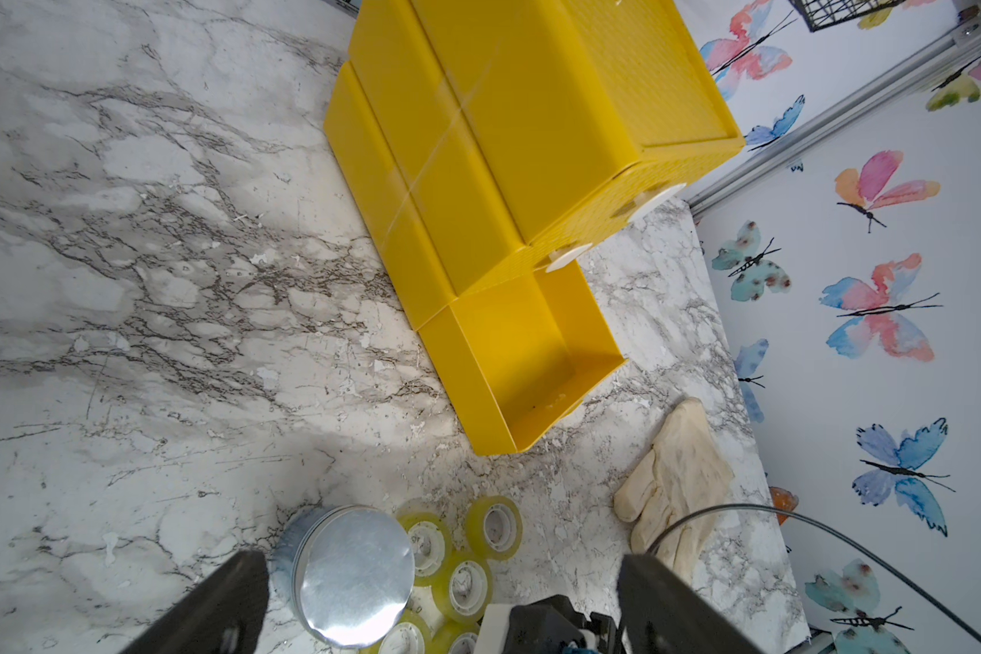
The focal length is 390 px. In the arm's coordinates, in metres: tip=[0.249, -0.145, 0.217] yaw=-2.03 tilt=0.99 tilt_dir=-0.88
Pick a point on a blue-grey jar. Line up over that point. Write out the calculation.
Blue-grey jar: pixel (352, 574)
Going straight down, the gripper lands at: (309, 548)
Offset right in the image ≈ 0.021 m
Offset up in the image ≈ -0.012 m
Image right, in the arm's axes = (cos(yaw), sin(yaw)) = (cos(-2.03), sin(-2.03)) = (-0.443, -0.896)
Image up, in the arm's axes = (-sin(yaw), cos(yaw)) = (0.896, -0.443)
Move = offset right · image right + offset up · image up = 0.021 · (-0.443, -0.896) + (-0.012) · (0.896, -0.443) = (-0.020, -0.014) m
Target = tip + move = (0.249, -0.145) + (-0.020, -0.014) = (0.229, -0.159) m
Distance to move = √((-0.020)² + (-0.014)²) = 0.024 m
Lined up to begin with (within 0.02 m)? 0.024 ≥ 0.02, so no
